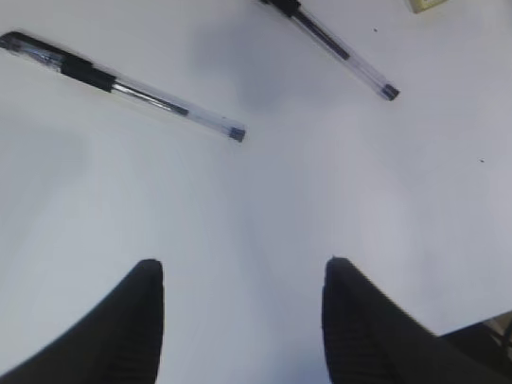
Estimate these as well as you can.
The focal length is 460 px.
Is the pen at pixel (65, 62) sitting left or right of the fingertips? left
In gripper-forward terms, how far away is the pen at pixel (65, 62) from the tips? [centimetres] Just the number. 16.9
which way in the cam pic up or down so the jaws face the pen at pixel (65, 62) up
